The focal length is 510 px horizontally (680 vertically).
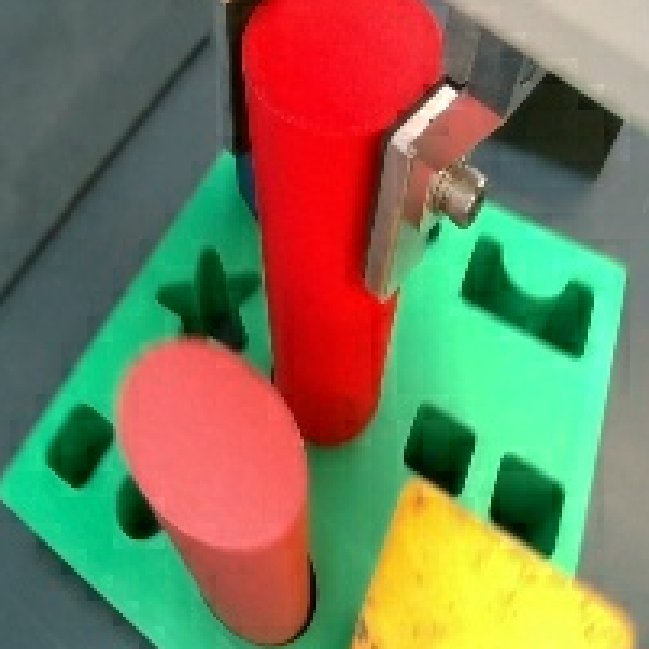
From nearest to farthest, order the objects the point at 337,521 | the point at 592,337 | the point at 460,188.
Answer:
the point at 460,188 < the point at 337,521 < the point at 592,337

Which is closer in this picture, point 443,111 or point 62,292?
point 443,111

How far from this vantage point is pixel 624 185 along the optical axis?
1.225 feet

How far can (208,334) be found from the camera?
0.302 meters

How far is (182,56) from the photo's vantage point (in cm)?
41.6

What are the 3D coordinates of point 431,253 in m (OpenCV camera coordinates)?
(0.058, -0.029, 0.280)

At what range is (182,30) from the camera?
417mm

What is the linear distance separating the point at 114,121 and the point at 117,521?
0.252m

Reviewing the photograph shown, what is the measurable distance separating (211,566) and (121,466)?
0.121m

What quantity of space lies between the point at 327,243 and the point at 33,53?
0.312m

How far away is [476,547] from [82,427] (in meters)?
0.198

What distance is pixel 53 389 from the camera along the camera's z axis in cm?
29.4

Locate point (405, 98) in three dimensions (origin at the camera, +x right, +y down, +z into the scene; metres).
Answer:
(0.019, -0.039, 0.117)

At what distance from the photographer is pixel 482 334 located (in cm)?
25.9

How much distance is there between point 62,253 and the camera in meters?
0.337

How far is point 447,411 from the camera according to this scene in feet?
0.789

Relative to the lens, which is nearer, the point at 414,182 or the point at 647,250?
the point at 414,182

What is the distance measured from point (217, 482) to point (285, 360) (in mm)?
75

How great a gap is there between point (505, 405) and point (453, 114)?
159 mm

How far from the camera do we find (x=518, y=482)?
24.2 centimetres

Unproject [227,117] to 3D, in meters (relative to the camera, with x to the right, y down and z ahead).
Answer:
(-0.028, -0.045, 0.143)

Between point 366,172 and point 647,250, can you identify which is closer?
point 366,172

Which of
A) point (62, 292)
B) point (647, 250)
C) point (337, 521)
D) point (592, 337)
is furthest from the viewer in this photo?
point (647, 250)
